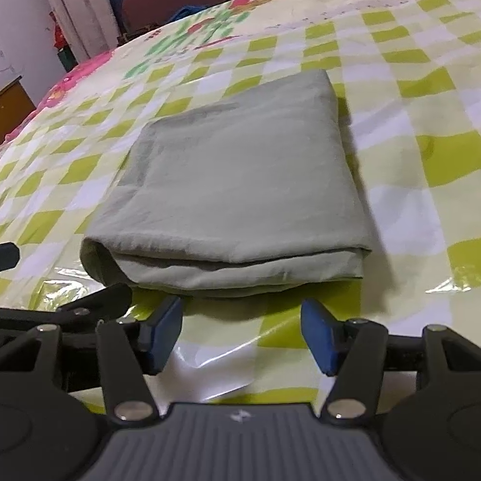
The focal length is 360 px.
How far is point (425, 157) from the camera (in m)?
0.244
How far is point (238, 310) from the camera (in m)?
0.210
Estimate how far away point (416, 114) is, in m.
0.278
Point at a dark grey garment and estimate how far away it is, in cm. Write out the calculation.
Position in the image: (234, 196)
Opposite edges: (83, 239), (348, 170)
Apparent size = √((348 - 83)² + (239 - 170)²) = 274 px
Actual size ≈ 17.5 cm
Depth = focal length · actual size / apparent size = 360 · 17.5 / 274 = 23.0 cm
